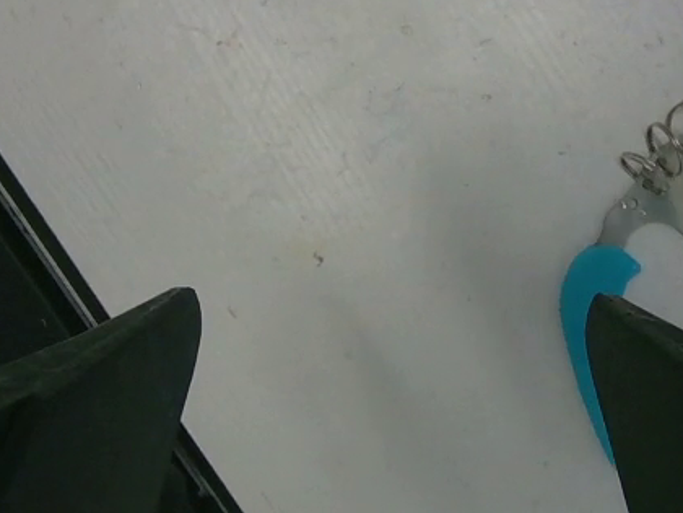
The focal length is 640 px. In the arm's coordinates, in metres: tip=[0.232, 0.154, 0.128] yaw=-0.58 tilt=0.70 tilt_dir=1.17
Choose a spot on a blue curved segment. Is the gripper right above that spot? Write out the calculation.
Blue curved segment: at (605, 269)
Where the gripper would land: (439, 218)
Offset right in the image ~ 0.070 m
Offset up in the image ~ -0.019 m
Image right, in the arm's axes = (cos(yaw), sin(yaw)) = (cos(-0.58), sin(-0.58)) = (0.836, -0.548)
Image up, in the arm's axes = (-sin(yaw), cos(yaw)) = (0.548, 0.836)
Move = offset right * image right + offset up * image up = 0.070 * (0.836, -0.548) + (-0.019) * (0.548, 0.836) = (0.048, -0.054) m
Target = tip + move = (0.232, 0.154) + (0.048, -0.054) = (0.280, 0.100) m
Distance to move = sqrt(0.048**2 + (-0.054)**2) = 0.072 m
Lined up (within 0.02 m)? 0.072 >= 0.02, so no
